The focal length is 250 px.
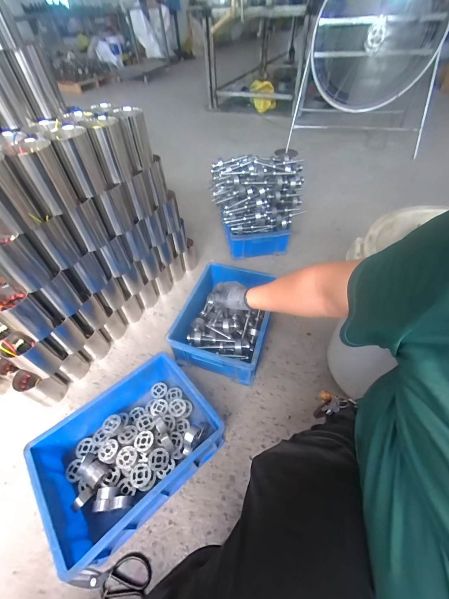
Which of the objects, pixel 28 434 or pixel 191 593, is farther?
pixel 28 434

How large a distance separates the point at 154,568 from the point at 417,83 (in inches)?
122.20

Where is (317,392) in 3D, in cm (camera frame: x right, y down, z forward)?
(29.8, 29.6, 80.3)

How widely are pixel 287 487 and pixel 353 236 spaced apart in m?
1.325

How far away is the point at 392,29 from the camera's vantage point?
1618 mm

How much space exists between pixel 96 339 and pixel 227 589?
771mm

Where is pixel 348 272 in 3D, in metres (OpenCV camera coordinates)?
(0.193, -0.043, 0.392)

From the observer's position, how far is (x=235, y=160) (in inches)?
42.60

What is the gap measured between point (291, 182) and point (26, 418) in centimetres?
125.0

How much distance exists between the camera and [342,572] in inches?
9.85

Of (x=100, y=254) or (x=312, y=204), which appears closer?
(x=100, y=254)

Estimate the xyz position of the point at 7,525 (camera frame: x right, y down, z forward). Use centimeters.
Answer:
(-52.9, 55.0, 61.2)

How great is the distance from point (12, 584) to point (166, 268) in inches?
36.66

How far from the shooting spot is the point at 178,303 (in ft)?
3.570

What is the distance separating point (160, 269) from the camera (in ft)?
3.325

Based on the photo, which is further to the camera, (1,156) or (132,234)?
(132,234)

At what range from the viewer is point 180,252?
42.14 inches

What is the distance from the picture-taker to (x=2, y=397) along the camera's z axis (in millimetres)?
813

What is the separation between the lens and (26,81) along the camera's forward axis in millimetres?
571

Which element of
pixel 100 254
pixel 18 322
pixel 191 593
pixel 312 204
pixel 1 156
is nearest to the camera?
pixel 191 593

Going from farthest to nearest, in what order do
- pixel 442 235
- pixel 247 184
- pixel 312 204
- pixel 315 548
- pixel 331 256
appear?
pixel 312 204 > pixel 331 256 > pixel 247 184 > pixel 315 548 > pixel 442 235

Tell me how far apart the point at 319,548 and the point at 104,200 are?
78.5cm

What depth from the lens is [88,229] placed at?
0.666 meters
